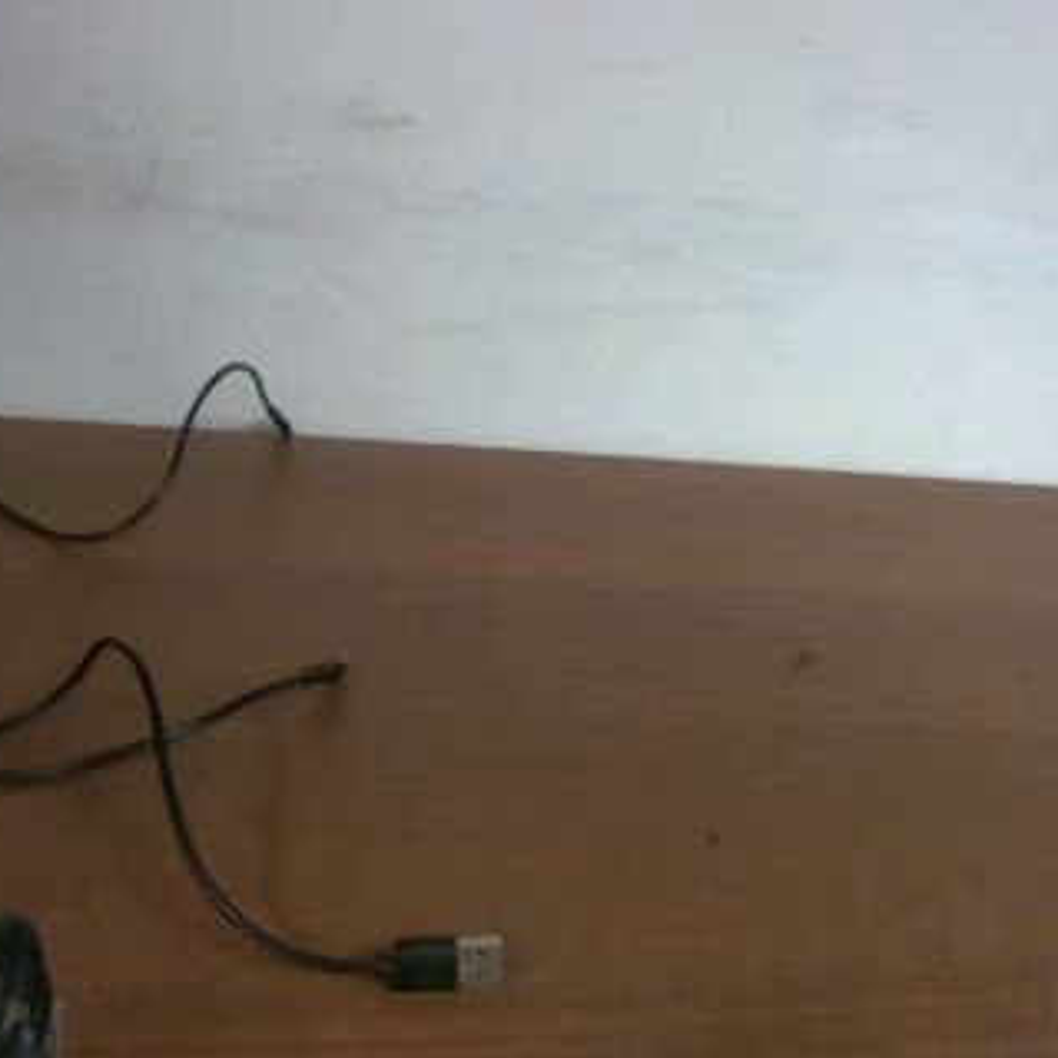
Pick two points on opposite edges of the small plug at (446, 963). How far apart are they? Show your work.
Actual size ≈ 3.2 cm
Opposite edges: (386, 963), (502, 963)
Size in the image = 502 − 386 = 116 px
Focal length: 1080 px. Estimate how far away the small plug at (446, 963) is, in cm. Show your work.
Distance from the camera = focal length × actual size / size in the image = 1080 × 3.2 / 116 = 29.8 cm
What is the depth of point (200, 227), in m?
0.556
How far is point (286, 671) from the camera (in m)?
0.417
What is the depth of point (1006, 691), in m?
0.459
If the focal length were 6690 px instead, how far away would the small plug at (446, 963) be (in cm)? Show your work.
Distance from the camera = focal length × actual size / size in the image = 6690 × 3.2 / 116 = 184.6 cm
